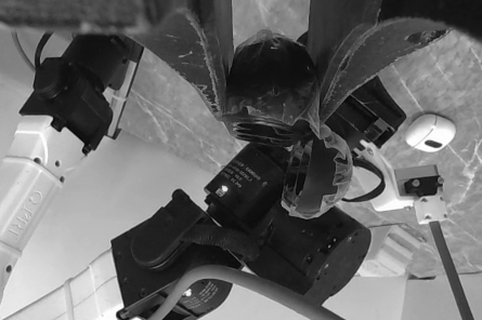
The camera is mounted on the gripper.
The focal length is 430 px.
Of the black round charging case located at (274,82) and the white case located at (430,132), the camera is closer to the black round charging case.
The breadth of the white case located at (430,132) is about five centimetres.
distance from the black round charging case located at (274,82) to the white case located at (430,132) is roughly forty-one centimetres
